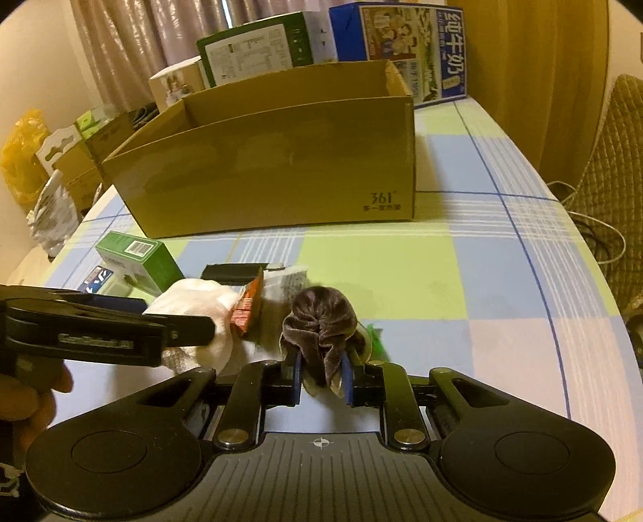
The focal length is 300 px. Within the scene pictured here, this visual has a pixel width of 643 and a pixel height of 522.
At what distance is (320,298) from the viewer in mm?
143

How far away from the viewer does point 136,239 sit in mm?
259

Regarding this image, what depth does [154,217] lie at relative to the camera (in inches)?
12.68

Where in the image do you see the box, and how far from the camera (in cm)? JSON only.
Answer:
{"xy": [281, 161], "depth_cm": 25.3}

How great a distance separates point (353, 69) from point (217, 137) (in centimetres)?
24.0

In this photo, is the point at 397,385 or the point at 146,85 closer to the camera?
the point at 397,385

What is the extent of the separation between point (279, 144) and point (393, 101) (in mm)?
103

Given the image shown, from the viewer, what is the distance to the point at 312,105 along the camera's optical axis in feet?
0.69

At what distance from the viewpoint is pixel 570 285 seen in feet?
0.67

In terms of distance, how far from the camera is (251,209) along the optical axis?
30.1 centimetres

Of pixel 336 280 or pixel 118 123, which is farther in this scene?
pixel 118 123

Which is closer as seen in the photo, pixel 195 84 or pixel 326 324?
pixel 326 324

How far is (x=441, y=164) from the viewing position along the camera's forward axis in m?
0.36

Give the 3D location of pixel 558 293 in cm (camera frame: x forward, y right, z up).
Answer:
(20.1, 20.7, -1.4)

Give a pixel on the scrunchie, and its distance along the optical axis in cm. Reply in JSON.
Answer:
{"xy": [322, 321], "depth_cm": 13.7}

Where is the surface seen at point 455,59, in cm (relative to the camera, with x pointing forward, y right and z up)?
(45.8, 28.1, 45.7)

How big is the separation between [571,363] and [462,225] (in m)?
0.17

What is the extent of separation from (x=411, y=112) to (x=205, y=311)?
0.22 metres

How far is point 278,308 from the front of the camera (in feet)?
0.73
